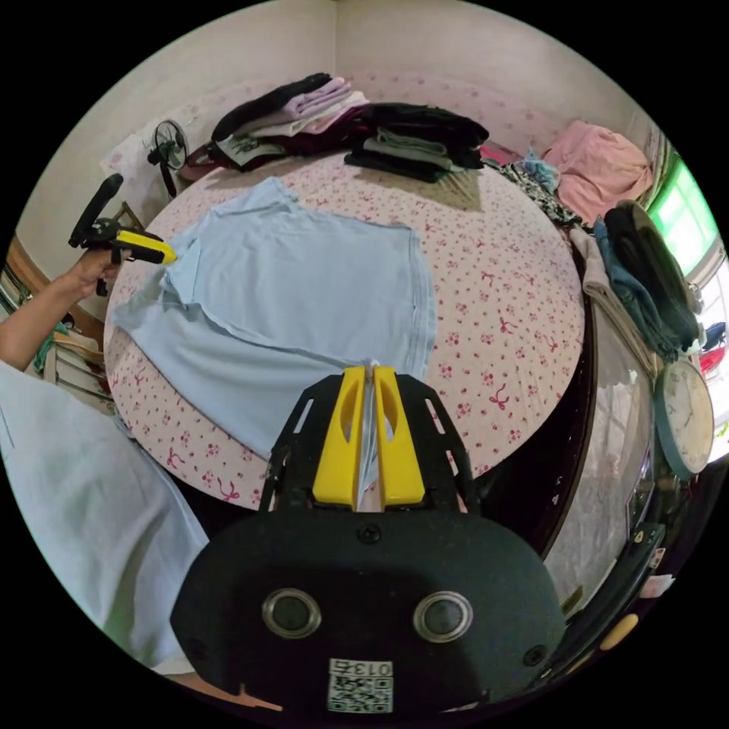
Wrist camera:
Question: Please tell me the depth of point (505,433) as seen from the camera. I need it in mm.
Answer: It's 195 mm away.

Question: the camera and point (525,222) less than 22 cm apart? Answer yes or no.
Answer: No

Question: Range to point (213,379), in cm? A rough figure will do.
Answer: Close to 20 cm.

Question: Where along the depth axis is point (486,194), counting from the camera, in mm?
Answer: 368 mm from the camera.

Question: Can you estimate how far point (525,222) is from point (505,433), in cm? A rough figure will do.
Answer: About 49 cm.

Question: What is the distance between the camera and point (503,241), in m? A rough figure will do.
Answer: Maybe 0.30 m.

